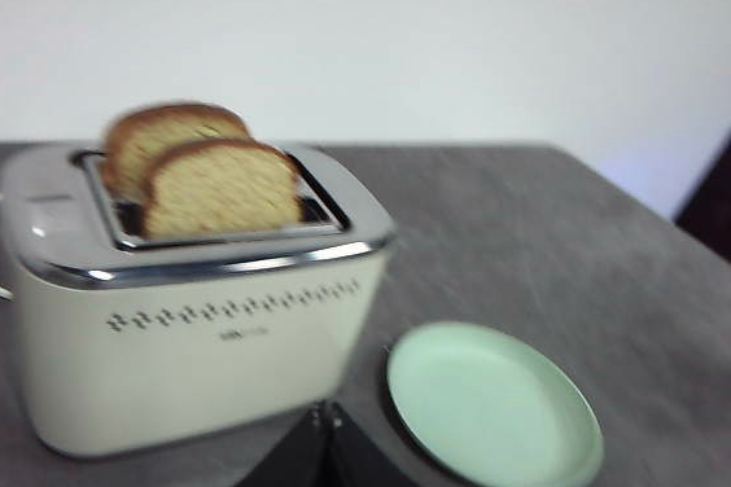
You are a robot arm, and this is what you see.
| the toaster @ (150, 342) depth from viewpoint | 14.0 inches |
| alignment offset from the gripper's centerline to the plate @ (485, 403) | 5.8 inches right; 8.1 inches down |
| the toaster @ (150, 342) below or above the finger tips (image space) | above |
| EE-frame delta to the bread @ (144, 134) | 4.5 inches left; 1.6 inches up; 10.8 inches forward |
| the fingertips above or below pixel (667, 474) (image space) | above |
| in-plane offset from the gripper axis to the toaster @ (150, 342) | 4.1 inches left; 2.9 inches down |
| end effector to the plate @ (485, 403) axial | 14.4 inches |
